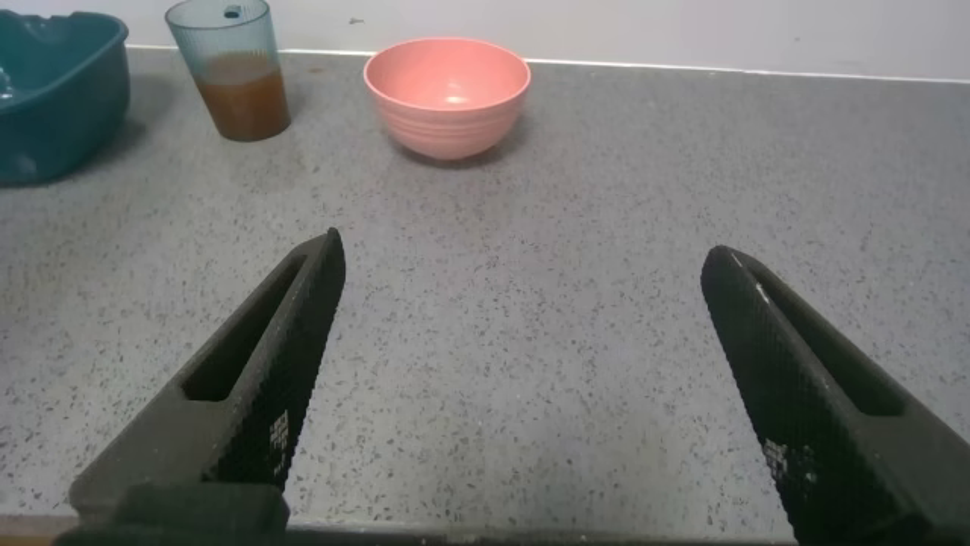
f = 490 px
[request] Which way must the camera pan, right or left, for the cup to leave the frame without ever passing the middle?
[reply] right
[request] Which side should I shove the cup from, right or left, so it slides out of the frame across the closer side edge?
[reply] right
